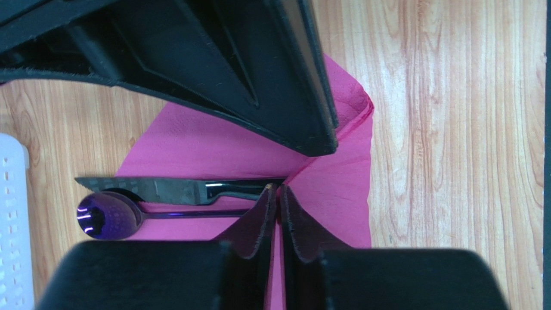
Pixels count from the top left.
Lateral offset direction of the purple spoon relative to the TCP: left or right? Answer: left
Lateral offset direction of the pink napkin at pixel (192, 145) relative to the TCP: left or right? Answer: left
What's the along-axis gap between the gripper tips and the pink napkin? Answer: around 1.9 inches
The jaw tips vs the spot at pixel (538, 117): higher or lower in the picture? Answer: lower
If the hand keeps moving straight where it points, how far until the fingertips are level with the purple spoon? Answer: around 0.4 inches
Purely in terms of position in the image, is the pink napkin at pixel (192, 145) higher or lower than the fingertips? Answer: higher
